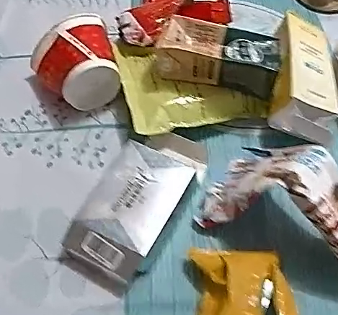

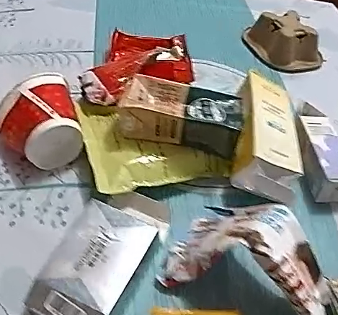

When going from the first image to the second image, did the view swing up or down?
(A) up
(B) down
A
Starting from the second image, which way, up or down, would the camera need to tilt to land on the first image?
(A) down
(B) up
A
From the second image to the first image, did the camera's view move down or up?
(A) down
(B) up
A
